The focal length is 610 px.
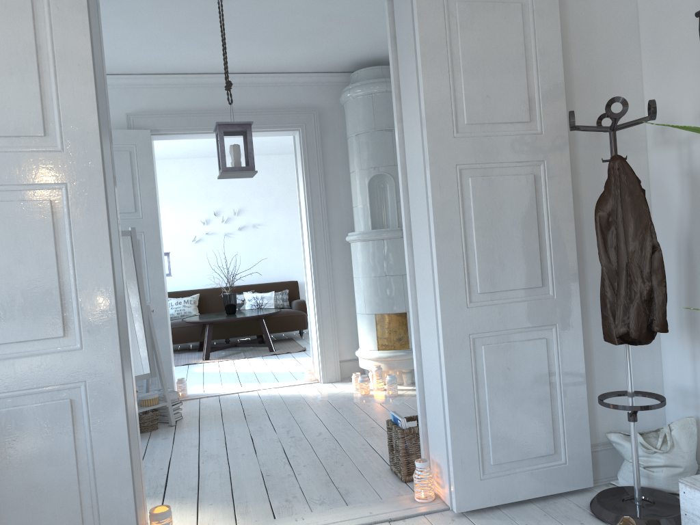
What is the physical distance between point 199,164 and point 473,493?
7617 millimetres

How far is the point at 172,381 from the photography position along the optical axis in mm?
5191

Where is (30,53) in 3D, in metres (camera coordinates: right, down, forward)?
(-1.13, -0.78, 2.14)

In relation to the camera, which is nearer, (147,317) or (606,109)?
(606,109)

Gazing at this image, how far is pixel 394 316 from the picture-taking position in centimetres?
512

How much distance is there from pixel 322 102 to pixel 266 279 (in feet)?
14.2

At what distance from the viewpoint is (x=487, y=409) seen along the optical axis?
2598mm

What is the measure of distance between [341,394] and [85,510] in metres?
2.98

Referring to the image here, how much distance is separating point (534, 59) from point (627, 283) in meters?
1.04

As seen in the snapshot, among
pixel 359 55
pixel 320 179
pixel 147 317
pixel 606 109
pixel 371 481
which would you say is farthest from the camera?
pixel 320 179

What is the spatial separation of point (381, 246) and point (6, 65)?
133 inches

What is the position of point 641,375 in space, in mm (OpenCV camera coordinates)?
(1381, 483, 2872)

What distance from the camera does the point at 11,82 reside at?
2.12 metres

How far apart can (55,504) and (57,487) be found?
0.06 meters

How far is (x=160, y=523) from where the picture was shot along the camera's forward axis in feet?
7.98

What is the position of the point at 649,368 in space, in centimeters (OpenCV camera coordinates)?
(142, 45, 288)

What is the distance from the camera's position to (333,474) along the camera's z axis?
319cm

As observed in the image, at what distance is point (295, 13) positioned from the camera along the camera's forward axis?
411cm

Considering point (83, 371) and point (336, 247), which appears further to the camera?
point (336, 247)

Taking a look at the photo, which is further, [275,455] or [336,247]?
[336,247]

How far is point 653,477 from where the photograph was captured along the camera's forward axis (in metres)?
2.62

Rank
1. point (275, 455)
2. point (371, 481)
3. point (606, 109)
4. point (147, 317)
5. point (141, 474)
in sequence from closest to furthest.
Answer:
1. point (606, 109)
2. point (141, 474)
3. point (371, 481)
4. point (275, 455)
5. point (147, 317)

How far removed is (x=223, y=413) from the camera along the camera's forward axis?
474cm
